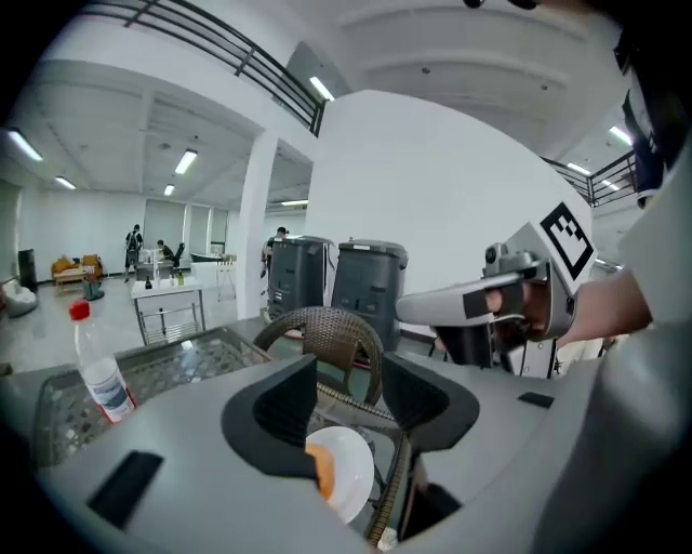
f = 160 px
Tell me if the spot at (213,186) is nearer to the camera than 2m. No
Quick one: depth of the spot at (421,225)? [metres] Approximately 1.69m
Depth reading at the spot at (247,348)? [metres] Approximately 0.40m
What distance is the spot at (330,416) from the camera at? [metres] Approximately 0.26m
